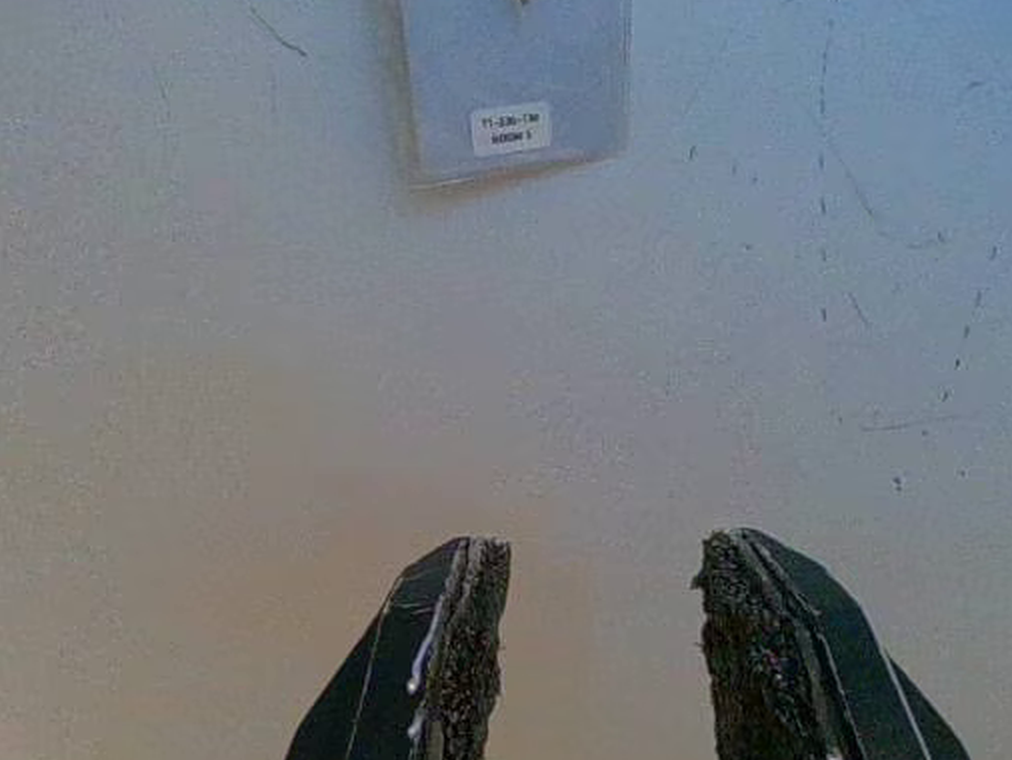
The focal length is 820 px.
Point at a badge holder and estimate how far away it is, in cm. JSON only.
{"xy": [511, 77], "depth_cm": 19.0}
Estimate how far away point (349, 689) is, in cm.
8.1
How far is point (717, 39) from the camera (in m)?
0.185
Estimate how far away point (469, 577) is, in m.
0.100
